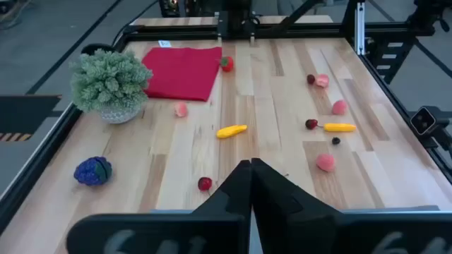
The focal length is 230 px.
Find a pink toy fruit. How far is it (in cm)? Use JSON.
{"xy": [325, 159], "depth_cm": 41.2}
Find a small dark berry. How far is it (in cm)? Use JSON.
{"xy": [336, 140], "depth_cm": 45.1}
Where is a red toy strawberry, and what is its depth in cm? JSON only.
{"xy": [227, 63], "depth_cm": 62.1}
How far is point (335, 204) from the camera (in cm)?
36.7
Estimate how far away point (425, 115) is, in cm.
43.9
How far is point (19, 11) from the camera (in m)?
3.214
